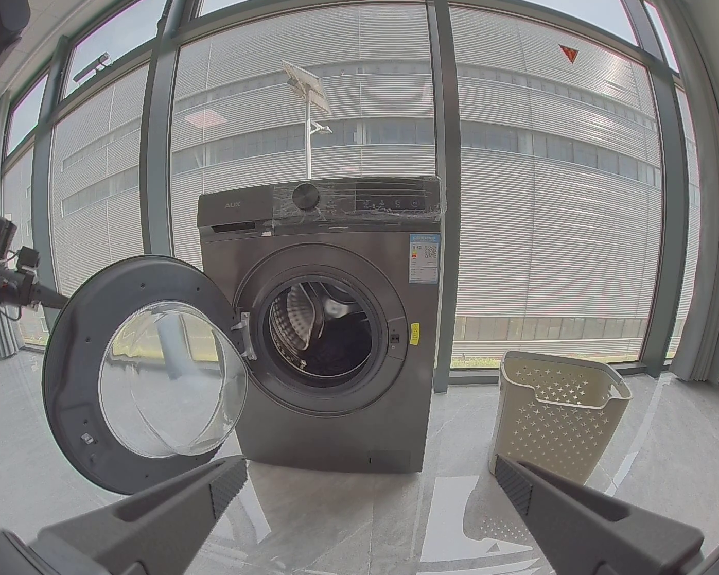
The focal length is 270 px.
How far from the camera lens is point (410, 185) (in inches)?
21.93

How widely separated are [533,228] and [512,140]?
412 mm

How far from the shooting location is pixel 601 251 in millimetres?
1084

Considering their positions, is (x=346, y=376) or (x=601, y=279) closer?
(x=346, y=376)

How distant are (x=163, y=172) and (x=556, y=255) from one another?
204.8 centimetres

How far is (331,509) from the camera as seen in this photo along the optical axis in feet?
1.875

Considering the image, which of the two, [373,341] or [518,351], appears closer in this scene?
[373,341]

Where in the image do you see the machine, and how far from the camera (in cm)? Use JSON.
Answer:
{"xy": [332, 226], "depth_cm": 57.7}

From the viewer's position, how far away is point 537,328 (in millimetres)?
1209

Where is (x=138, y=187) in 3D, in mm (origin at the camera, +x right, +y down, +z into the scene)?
(-1222, -594, 1212)

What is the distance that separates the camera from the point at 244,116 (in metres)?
1.174

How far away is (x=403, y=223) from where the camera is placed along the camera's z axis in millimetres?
566

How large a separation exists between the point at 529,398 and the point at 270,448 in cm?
75.7

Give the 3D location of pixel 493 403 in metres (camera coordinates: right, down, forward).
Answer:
(0.604, 0.508, 1.043)

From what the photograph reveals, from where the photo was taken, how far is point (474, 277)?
117.5 cm

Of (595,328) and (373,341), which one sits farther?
(595,328)

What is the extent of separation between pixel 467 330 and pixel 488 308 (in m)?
0.148

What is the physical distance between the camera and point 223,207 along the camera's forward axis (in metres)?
0.592

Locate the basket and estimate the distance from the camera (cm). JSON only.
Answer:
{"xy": [552, 414], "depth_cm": 54.6}
